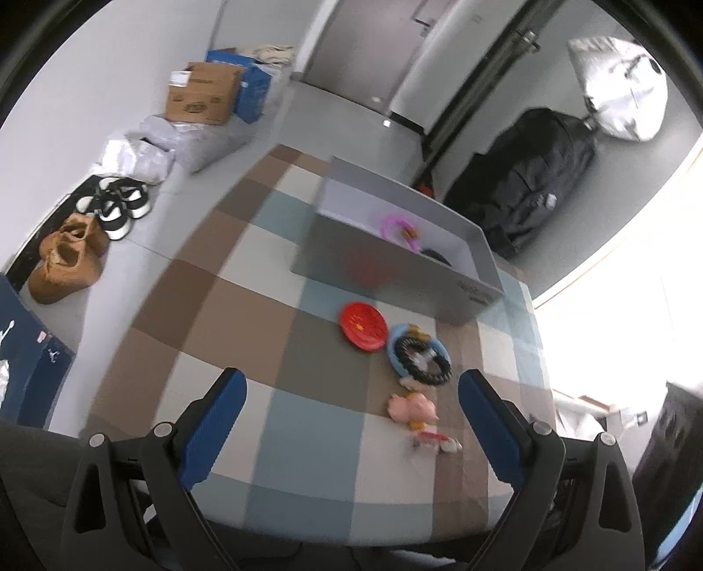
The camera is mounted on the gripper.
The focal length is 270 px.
In the comparison between the red round badge near (363, 326) and the black backpack near (541, 176), the closer to the camera is the red round badge.
Comparing the pink pig charm near (414, 407) with the grey box near (396, 270), the object at greater depth is the grey box.
From the viewpoint of this photo, the checked table near (220, 316) is 16.4 cm away.
From the viewpoint of this photo, pixel (542, 173) is 38.0 cm away.
